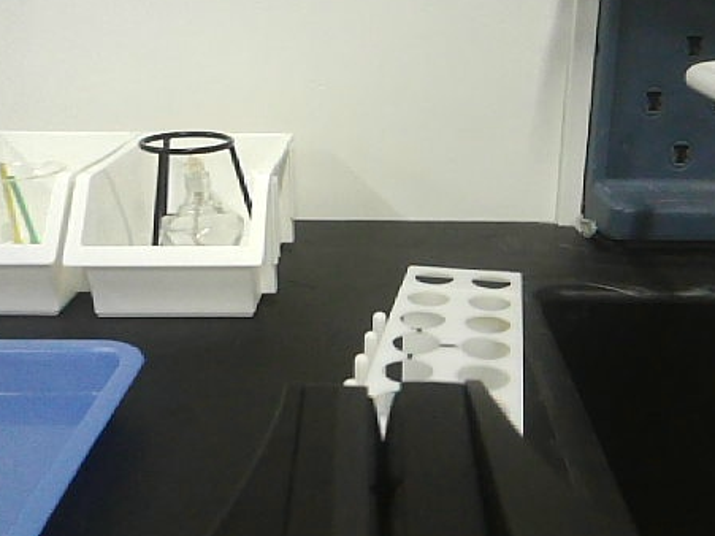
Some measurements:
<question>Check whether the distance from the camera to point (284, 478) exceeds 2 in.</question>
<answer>yes</answer>
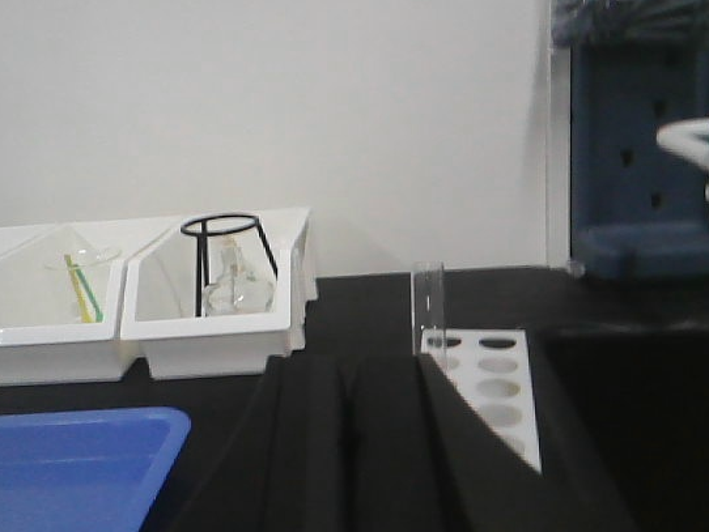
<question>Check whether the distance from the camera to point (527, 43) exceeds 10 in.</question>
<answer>yes</answer>
